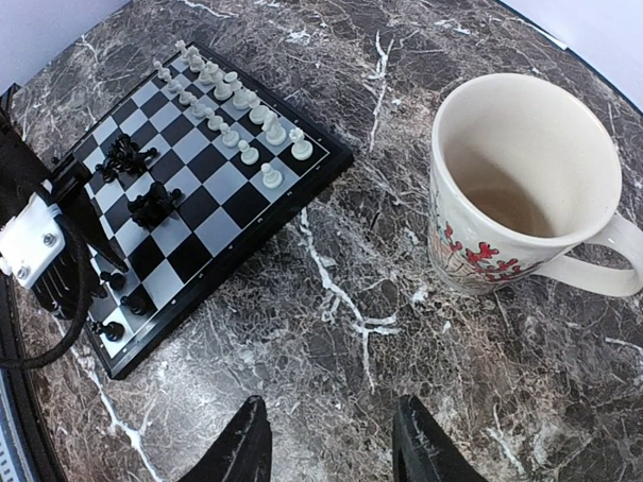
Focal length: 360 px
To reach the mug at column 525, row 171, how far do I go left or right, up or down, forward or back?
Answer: right: 4.9in; up: 1.2in; forward: 5.6in
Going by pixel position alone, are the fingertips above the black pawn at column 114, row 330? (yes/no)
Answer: no
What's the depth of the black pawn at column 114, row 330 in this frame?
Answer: 10.2in
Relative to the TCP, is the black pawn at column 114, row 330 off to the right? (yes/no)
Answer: no
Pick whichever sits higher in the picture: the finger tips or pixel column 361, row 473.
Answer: the finger tips
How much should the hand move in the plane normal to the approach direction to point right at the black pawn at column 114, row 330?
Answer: left: 7.1in; down: 4.0in
